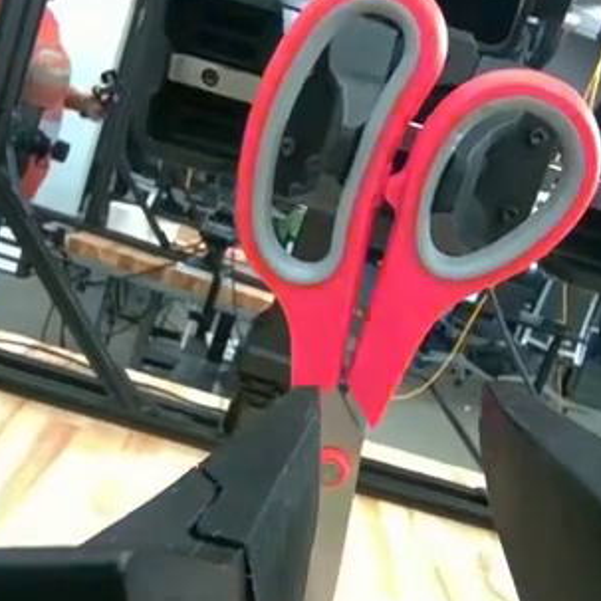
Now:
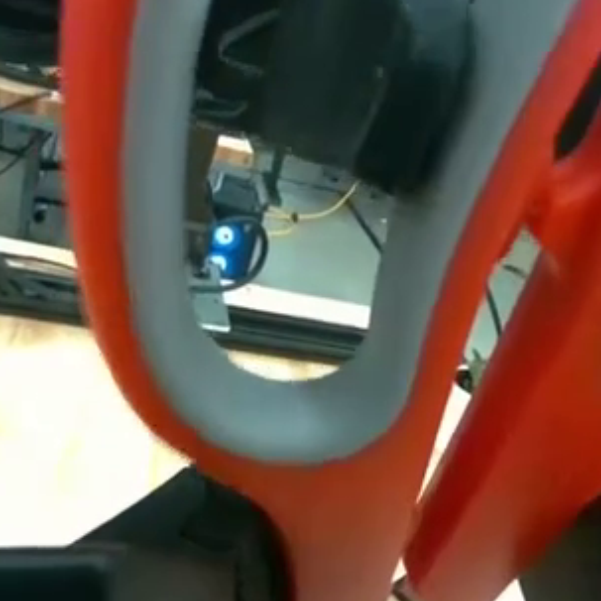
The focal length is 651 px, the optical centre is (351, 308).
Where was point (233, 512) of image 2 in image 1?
on the gripper
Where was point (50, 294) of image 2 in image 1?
[162, 412]
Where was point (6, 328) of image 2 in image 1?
[122, 437]
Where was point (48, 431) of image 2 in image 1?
hidden
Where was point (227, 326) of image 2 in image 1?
hidden
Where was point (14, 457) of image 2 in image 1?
hidden
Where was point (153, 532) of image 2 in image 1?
on the gripper
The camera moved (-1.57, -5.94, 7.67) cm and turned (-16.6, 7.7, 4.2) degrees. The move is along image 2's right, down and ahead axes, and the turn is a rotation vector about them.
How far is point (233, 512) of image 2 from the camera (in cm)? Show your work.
Match in image 1: it moves with the camera, so can't triangulate
Depth by eye: about 6.5 cm
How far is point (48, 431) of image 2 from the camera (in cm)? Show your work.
Match in image 1: hidden, so can't triangulate
Depth by eye: about 51.0 cm
